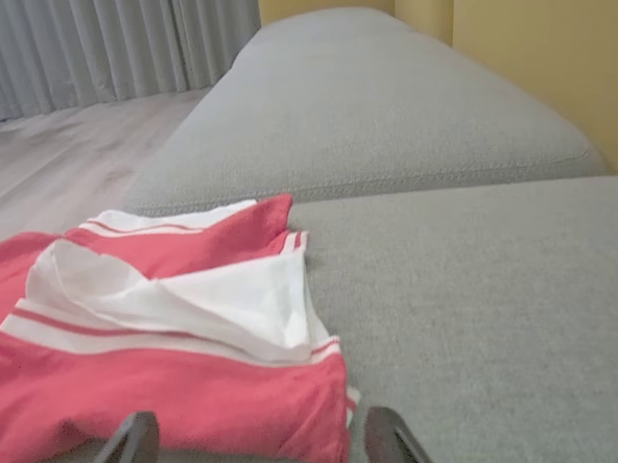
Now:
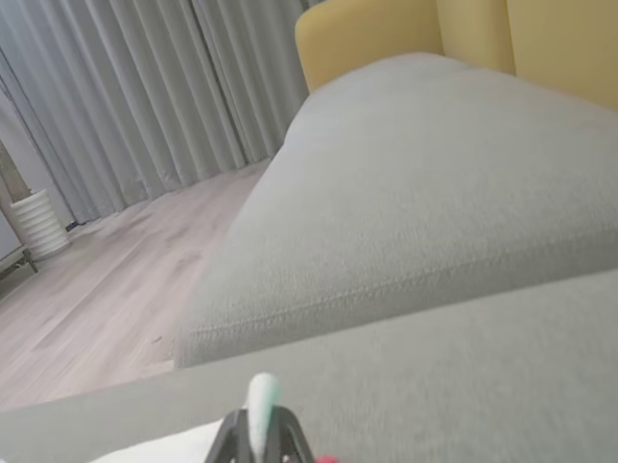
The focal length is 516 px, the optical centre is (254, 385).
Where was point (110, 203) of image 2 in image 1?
[35, 103]
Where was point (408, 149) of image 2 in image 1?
[346, 86]
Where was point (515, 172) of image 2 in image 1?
[426, 116]
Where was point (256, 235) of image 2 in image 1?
[201, 136]
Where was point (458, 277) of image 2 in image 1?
[368, 189]
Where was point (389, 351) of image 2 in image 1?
[307, 211]
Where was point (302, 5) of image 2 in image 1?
out of view
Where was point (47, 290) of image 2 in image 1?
out of view
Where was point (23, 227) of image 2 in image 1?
out of view
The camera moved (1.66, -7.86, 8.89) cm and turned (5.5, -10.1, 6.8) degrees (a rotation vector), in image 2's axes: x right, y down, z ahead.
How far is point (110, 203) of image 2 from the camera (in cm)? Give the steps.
In image 1: (35, 103)
Lens distortion: small
Without the rotation = (35, 103) rotated by (-5.5, 10.1, -6.8) degrees = (117, 198)
Shift in x = 117 − 110 = 7 px, too small to triangulate
Depth by eye ≈ 371.6 cm
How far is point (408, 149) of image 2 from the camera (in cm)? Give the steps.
In image 1: (346, 86)
Lens distortion: small
Without the rotation = (346, 86) rotated by (-5.5, 10.1, -6.8) degrees = (403, 124)
Shift in y = 124 − 149 = -25 px
Pixels from centre = 124 − 385 = -261 px
Depth = (focal length × move down − pixels from centre × move ahead) ÷ shift = (516 × (-7.86) − (-261) × 8.89) ÷ (-25) = (-4055.76 − (-2320.29)) ÷ (-25) = -1735.47 ÷ (-25) = 69.4 cm
